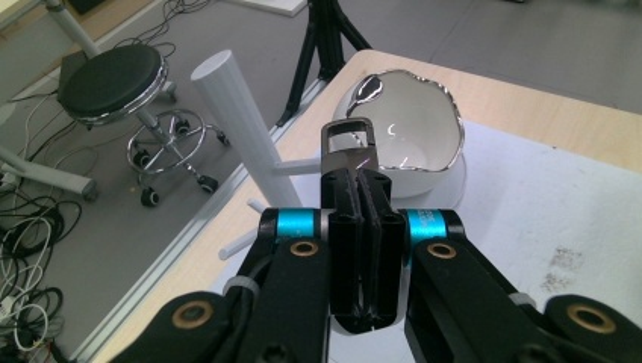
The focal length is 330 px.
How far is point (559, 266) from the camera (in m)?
0.310
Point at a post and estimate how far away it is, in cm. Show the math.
Position in the image: (235, 127)
Edge pixels: (199, 64), (289, 175)
Size in pixels = sqrt((289 - 199)^2 + (175 - 64)^2) = 143 px
Real size ≈ 6.8 cm
Distance from the camera = focal length * real size / size in pixels = 330 * 6.8 / 143 = 15.7 cm
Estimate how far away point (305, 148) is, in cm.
45.5
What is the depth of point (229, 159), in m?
1.335
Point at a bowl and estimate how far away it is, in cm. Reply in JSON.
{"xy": [409, 127], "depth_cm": 38.1}
